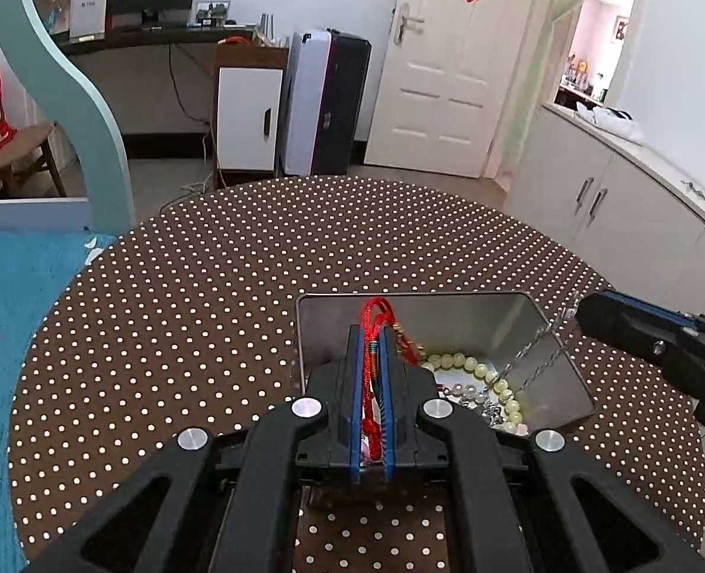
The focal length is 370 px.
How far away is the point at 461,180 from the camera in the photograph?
2.320 meters

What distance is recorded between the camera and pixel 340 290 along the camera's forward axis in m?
0.291

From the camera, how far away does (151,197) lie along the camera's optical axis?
161.2 centimetres

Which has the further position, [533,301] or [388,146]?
[388,146]

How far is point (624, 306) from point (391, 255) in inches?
9.42

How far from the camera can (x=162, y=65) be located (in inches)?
62.29

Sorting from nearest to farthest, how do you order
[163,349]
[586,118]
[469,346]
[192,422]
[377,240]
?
[192,422] → [163,349] → [469,346] → [377,240] → [586,118]

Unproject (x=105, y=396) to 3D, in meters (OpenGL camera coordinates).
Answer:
(-0.154, -0.073, -0.182)

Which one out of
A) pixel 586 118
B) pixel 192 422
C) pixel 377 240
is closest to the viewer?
pixel 192 422

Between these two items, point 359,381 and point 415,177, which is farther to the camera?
point 415,177

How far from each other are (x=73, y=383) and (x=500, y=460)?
0.242 metres

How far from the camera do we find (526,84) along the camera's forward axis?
1916mm

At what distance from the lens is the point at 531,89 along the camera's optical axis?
1.932 metres

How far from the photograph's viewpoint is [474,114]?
6.672 feet

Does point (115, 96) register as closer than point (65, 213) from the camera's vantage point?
No

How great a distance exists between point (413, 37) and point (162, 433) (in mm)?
2128

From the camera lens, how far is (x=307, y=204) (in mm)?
380

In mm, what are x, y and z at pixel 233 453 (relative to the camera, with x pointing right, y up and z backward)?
(-27, -39, -75)

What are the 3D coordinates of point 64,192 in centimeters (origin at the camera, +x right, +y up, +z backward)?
(-137.5, 39.1, -127.7)

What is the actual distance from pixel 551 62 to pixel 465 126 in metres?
0.828

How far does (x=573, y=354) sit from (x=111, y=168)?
77.7cm

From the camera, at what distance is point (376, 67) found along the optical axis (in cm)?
183.4

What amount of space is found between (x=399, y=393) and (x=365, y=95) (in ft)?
7.223
